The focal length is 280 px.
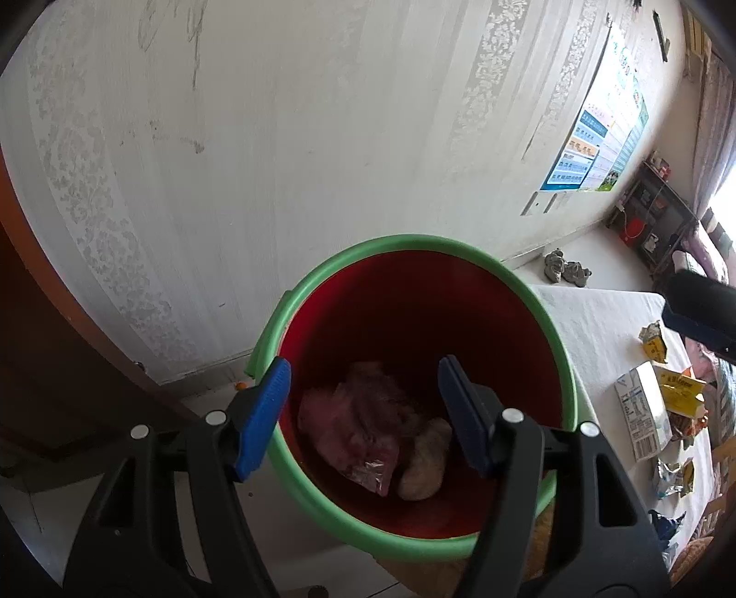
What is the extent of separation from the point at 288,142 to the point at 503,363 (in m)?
0.320

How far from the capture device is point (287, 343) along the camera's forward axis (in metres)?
0.191

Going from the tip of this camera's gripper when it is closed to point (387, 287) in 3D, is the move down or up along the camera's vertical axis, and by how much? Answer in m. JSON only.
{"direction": "up", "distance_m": 0.037}

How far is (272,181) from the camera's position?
299 mm

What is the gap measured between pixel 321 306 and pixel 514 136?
0.489 metres

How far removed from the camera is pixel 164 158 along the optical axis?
0.204m

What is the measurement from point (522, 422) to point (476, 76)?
0.423 m

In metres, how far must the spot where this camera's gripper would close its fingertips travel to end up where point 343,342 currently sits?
0.167

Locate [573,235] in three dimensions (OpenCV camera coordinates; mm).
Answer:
(1175, -303, 1268)

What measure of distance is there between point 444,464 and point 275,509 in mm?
395

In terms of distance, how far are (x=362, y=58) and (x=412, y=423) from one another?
41.0cm

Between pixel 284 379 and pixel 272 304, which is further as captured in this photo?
pixel 272 304

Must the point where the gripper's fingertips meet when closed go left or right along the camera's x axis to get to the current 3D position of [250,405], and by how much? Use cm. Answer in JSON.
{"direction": "left", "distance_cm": 3.7}

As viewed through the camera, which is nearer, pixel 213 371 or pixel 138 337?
pixel 138 337

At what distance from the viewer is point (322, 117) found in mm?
265

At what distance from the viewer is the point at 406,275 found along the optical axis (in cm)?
25.9

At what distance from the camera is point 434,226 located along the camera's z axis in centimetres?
53.9

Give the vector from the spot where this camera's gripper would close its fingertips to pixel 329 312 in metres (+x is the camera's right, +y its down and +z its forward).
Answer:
(-0.031, -0.015, 0.114)

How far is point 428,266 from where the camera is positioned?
25.3 cm

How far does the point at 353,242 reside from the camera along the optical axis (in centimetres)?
45.6

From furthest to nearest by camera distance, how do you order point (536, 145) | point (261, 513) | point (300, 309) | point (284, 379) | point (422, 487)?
1. point (536, 145)
2. point (261, 513)
3. point (422, 487)
4. point (300, 309)
5. point (284, 379)

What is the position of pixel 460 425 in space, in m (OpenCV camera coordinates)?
(0.031, 0.045, 0.082)

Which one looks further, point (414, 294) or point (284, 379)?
point (414, 294)

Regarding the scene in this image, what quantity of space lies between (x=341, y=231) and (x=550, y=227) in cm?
94.7

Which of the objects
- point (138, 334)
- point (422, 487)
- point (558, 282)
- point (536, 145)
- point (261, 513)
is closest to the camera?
point (422, 487)

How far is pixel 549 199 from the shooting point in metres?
0.739

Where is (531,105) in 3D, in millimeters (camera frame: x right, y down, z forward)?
(311, -345, 381)
